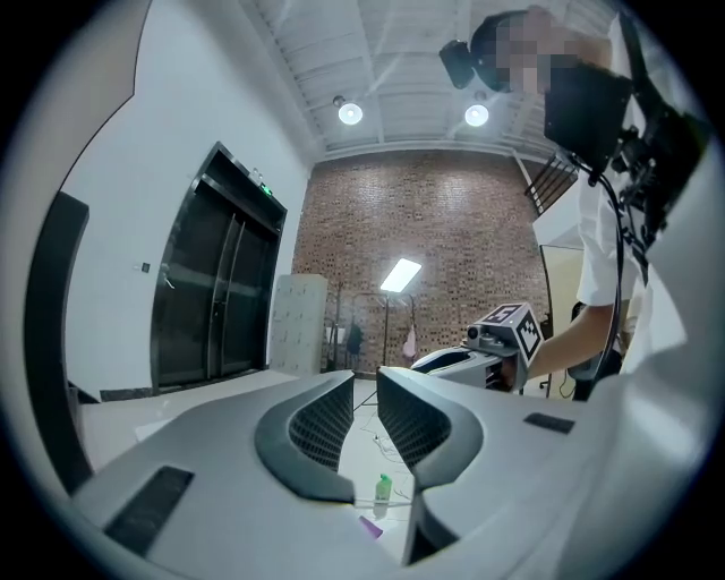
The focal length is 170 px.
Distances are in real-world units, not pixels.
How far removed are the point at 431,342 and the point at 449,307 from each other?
2.281 feet

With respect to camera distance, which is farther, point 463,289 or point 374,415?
point 463,289

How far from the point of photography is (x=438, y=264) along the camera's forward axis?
3022mm

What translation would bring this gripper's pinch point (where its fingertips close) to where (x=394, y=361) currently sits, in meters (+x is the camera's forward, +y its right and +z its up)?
(2.705, 0.522, -1.279)

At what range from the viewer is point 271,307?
3.03 meters

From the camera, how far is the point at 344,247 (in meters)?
3.49

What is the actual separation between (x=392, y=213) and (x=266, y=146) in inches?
112.70

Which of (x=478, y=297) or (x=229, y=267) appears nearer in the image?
(x=229, y=267)

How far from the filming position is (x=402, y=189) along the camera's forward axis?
3514 mm

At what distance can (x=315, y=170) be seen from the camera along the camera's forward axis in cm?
421.6

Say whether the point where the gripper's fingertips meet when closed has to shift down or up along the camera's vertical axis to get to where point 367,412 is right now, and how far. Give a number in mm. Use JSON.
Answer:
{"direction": "down", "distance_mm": 1380}

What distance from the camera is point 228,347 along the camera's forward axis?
2.19 m

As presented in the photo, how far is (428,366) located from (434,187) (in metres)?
4.18

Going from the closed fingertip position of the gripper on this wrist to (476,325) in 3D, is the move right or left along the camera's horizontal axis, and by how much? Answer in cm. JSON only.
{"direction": "right", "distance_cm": 15.6}

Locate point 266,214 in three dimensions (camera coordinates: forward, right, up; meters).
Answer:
(2.930, -1.899, 1.388)

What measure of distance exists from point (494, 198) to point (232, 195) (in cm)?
504.2

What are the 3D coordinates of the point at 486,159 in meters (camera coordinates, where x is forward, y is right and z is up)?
(3.258, 3.163, 3.290)

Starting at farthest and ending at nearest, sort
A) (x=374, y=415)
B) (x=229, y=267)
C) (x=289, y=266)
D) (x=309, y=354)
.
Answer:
(x=289, y=266) > (x=309, y=354) > (x=229, y=267) > (x=374, y=415)

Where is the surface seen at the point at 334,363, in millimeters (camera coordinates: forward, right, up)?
(2711, -499, -1304)

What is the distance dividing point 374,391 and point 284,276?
8.417ft

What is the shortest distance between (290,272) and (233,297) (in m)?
1.43

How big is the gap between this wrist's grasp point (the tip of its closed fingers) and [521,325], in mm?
197

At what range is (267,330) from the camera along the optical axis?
9.362ft

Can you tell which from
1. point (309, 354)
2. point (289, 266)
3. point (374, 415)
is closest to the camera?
point (374, 415)

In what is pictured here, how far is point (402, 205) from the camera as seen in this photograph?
11.244ft

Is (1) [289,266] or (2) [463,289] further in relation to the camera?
(1) [289,266]

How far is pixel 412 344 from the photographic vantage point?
2.51 meters
